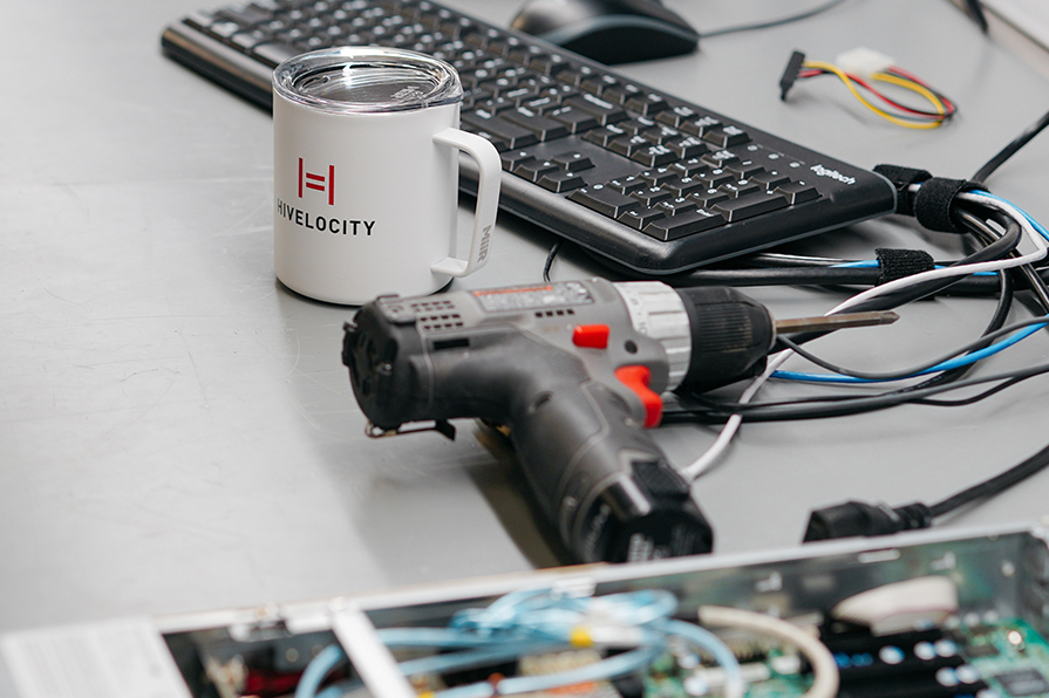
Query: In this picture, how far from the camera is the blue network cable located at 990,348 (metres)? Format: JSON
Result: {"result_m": 0.921}
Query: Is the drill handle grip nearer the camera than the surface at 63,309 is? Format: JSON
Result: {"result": true}
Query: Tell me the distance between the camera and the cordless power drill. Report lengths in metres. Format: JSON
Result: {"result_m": 0.794}
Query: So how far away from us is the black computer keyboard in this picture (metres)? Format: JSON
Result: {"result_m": 1.068}
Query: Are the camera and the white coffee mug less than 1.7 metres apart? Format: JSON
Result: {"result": true}
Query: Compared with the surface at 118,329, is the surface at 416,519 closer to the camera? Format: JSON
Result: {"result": true}
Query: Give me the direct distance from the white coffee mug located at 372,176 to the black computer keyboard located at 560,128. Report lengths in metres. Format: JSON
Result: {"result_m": 0.208}
